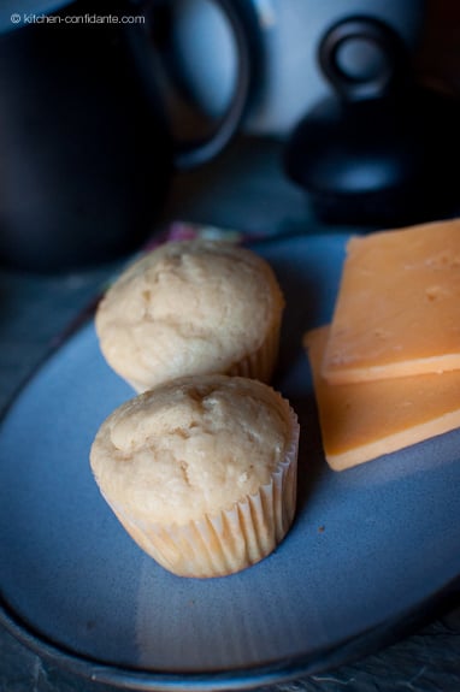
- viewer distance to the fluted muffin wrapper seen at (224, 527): 34.7 centimeters
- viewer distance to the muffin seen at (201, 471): 34.1 centimeters
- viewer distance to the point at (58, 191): 50.3 centimeters
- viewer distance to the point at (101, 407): 44.3 centimeters
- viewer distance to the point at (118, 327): 41.7 centimeters
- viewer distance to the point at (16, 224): 51.4 centimeters
